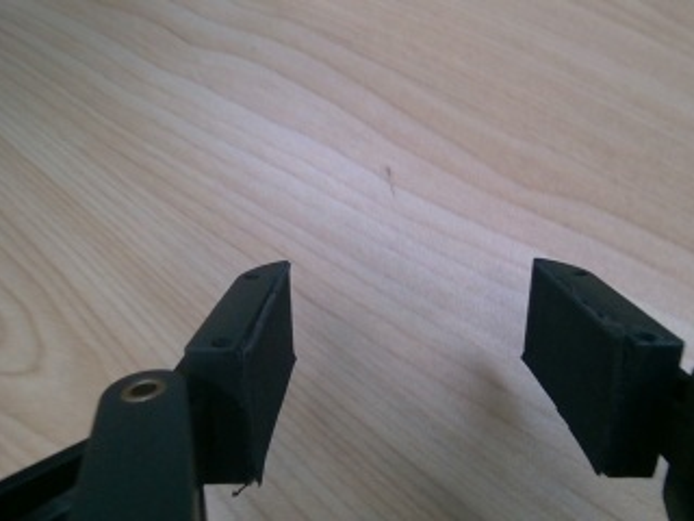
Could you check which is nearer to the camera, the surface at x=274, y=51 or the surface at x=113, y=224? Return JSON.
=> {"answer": "surface at x=113, y=224"}
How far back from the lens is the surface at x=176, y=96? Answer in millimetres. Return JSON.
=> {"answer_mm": 166}
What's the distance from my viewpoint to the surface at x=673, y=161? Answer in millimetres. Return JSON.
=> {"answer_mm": 142}
